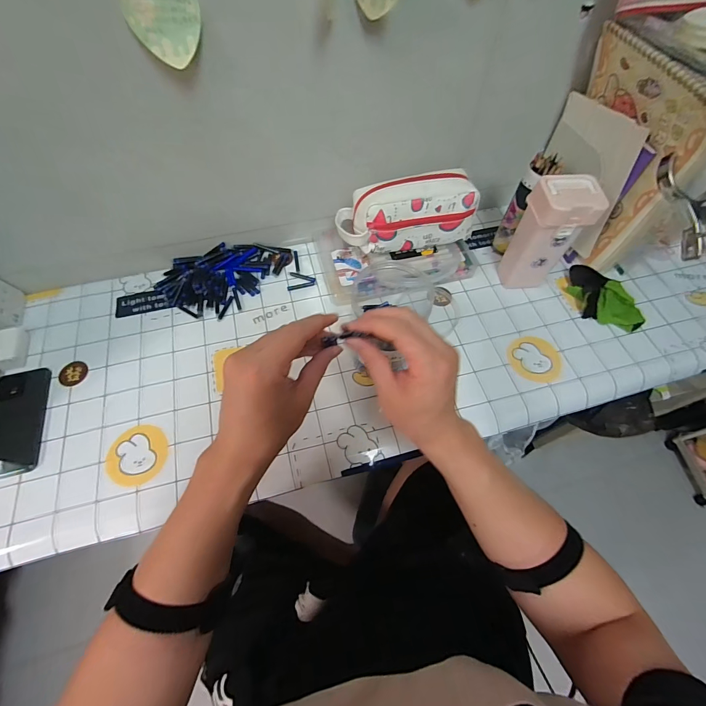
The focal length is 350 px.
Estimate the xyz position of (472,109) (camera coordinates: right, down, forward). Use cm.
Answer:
(18.3, -37.2, 53.3)

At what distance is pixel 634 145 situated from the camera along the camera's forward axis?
18.47 inches

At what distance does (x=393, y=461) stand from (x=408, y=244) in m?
0.33

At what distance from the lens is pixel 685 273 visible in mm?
635

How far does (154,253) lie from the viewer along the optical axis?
62.1 cm

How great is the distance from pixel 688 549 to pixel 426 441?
1580 mm

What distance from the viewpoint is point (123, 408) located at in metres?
0.49

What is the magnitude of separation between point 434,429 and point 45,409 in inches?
21.06

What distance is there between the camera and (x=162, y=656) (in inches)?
10.21

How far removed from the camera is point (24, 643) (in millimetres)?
967

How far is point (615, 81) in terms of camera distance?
48.0 cm

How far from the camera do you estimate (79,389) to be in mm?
511

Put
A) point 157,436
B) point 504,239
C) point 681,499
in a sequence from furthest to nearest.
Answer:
point 681,499 > point 504,239 > point 157,436

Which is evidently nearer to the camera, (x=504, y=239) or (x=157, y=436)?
(x=157, y=436)

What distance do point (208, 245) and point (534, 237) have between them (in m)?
0.55

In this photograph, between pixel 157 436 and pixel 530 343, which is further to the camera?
pixel 530 343

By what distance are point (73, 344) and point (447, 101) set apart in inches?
26.44

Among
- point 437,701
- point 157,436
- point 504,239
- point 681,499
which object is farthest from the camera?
point 681,499

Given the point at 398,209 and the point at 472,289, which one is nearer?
the point at 398,209

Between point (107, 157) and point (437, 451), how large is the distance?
0.59 metres

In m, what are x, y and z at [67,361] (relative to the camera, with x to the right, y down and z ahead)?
(-0.432, 0.014, 0.528)

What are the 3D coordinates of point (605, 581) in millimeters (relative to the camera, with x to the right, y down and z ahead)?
(233, 211, 322)

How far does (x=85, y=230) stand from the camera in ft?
1.83
